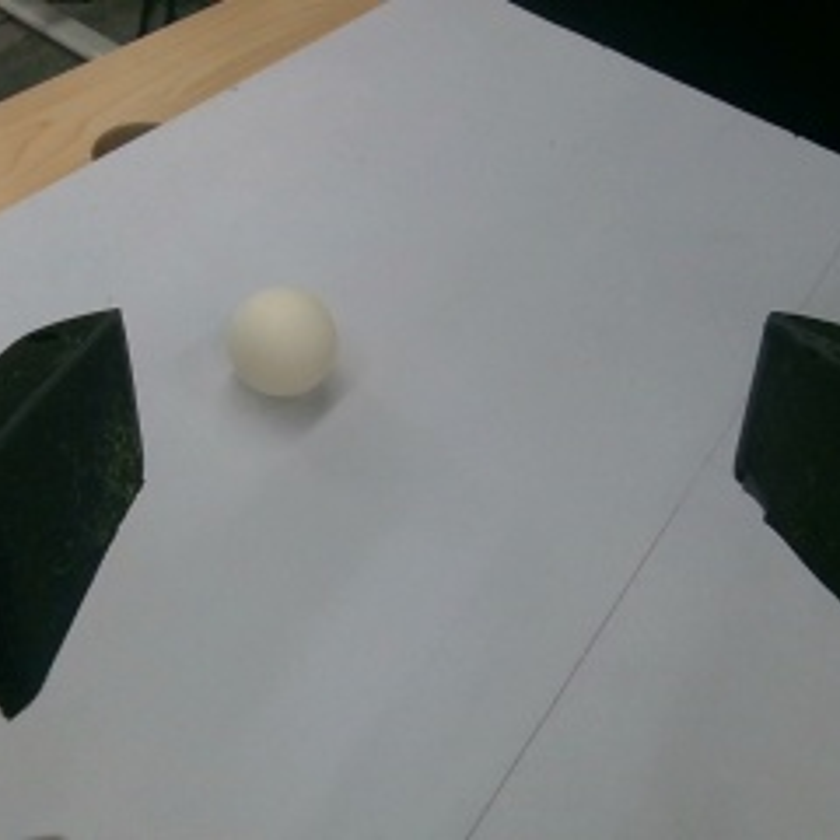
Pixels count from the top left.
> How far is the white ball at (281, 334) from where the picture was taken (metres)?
0.262 m
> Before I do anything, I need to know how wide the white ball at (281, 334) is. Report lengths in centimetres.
3.7 cm
